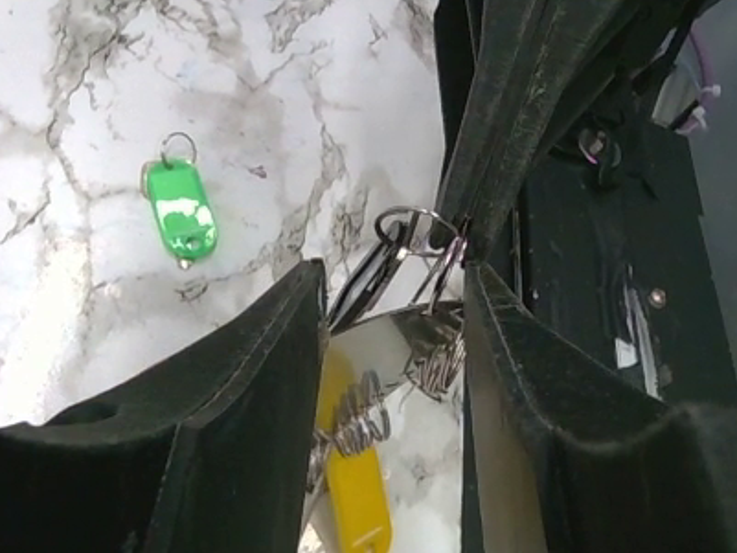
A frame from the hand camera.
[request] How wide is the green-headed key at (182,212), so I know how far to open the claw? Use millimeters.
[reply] Close to 23 mm.
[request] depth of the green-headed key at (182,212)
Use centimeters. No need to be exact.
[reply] Looks like 31 cm.
